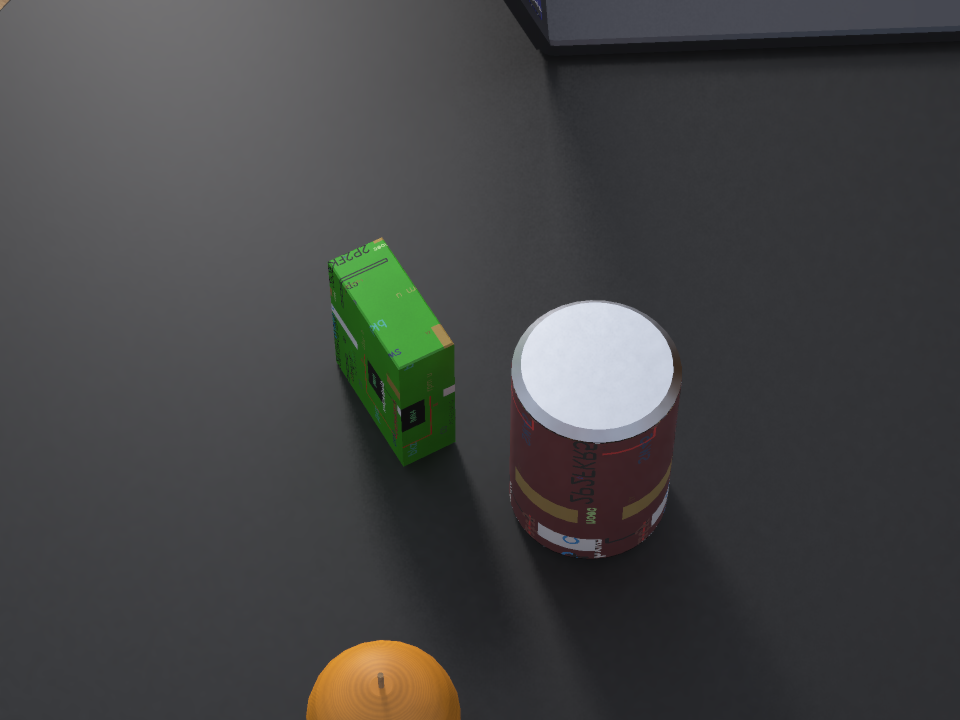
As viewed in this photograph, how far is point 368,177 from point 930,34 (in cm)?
30.8

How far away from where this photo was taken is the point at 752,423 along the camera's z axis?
119.2 centimetres

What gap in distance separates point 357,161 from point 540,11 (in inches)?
5.00

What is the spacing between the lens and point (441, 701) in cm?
105.4

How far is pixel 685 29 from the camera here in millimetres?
1313

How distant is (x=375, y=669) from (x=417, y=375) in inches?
5.59

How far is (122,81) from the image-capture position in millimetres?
1309

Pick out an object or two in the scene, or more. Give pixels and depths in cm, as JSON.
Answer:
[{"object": "box", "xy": [393, 351], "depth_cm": 111.3}]

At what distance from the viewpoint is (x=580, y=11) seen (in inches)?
51.99

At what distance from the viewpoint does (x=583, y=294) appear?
4.048 feet

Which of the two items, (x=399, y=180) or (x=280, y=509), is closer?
(x=280, y=509)

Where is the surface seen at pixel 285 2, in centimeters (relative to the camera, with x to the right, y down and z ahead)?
(-10.4, -19.2, 134.0)

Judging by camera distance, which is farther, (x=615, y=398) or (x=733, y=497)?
(x=733, y=497)

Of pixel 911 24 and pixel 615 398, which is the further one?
pixel 911 24

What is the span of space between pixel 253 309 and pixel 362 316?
0.387ft

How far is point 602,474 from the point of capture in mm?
1083

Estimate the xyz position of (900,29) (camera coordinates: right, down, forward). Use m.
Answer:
(0.221, -0.174, 1.314)

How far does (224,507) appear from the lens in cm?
116.6
